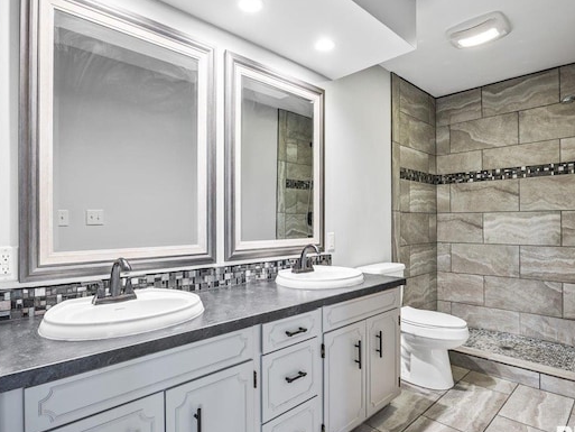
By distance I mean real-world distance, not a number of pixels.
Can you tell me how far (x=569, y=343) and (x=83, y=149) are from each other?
12.7 ft

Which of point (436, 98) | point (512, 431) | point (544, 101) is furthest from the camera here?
point (436, 98)

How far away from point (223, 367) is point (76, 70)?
135 centimetres

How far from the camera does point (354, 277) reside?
6.48 ft

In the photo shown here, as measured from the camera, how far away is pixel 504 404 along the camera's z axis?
2341 millimetres

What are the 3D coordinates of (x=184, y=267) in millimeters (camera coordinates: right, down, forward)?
(-519, 260, 1786)

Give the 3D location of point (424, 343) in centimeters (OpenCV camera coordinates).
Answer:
(97, 91, 252)

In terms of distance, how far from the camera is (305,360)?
1.64m

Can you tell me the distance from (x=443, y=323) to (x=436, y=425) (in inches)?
25.7

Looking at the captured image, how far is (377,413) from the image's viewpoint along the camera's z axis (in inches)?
86.9

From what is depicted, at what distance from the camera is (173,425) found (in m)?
1.18

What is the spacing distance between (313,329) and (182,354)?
69 centimetres

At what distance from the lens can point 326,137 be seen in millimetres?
2575

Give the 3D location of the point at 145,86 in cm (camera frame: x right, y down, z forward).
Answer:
(-68, -62, 171)

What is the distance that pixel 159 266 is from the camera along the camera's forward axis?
5.57 feet

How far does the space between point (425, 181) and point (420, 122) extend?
0.59 metres

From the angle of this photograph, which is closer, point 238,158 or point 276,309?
point 276,309

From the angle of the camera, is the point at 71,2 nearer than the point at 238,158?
Yes

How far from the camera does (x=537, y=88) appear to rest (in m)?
3.18

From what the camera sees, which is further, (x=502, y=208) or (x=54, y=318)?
(x=502, y=208)

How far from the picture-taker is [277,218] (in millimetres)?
2264

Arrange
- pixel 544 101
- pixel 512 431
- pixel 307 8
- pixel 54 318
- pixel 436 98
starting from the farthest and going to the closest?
pixel 436 98, pixel 544 101, pixel 512 431, pixel 307 8, pixel 54 318

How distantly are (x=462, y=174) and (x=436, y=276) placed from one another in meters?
1.10
